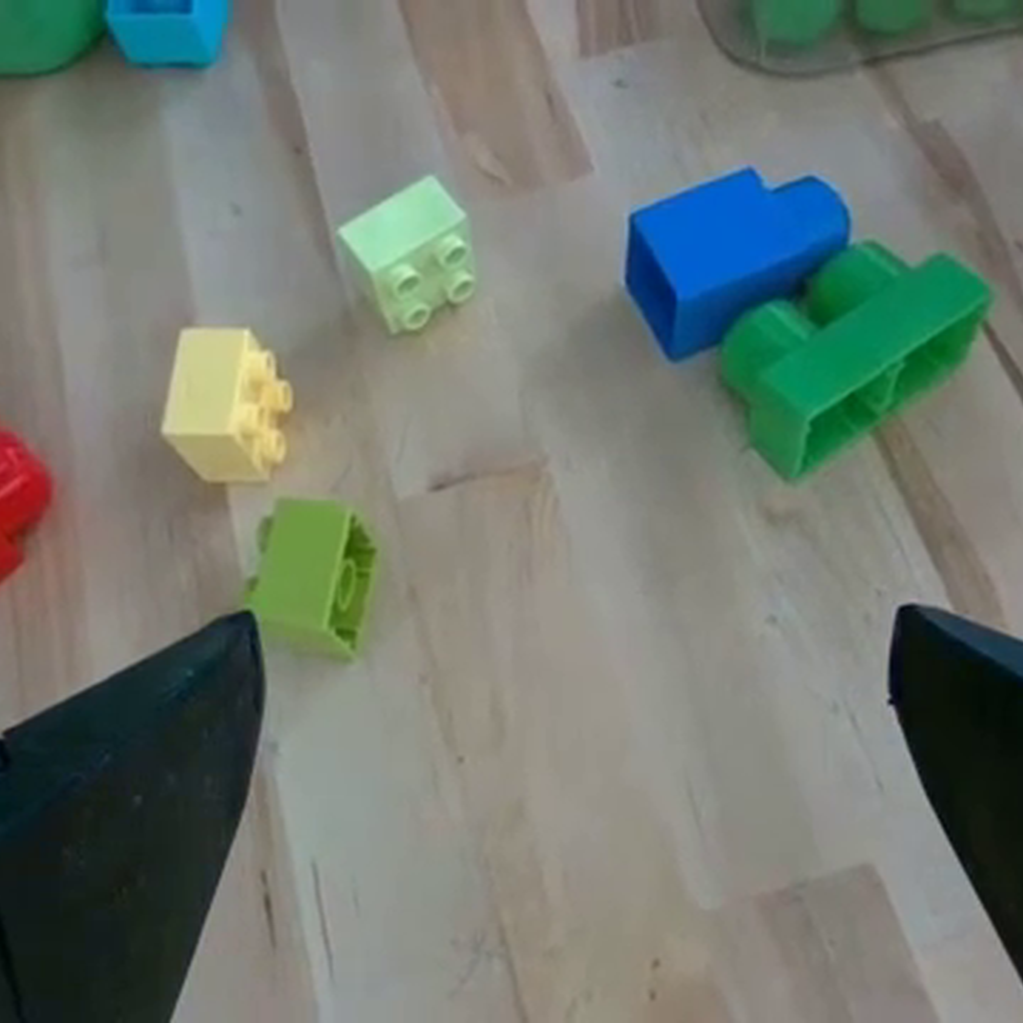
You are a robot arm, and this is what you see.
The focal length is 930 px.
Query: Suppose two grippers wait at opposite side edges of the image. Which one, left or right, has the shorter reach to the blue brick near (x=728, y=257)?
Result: right
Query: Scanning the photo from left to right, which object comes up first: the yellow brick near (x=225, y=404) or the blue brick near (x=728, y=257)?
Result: the yellow brick
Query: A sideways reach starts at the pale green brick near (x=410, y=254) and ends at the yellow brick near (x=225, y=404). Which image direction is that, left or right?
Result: left
